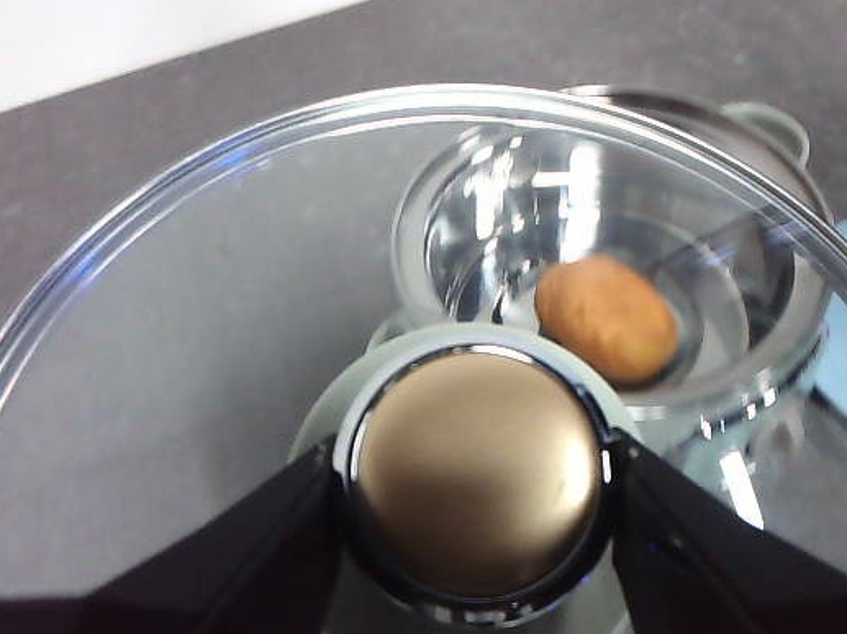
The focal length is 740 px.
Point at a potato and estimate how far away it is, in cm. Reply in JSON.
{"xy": [600, 307], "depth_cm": 42.2}
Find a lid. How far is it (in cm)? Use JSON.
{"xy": [153, 380], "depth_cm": 52.0}
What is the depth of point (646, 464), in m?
0.113
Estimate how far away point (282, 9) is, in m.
0.792
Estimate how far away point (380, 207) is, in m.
0.484
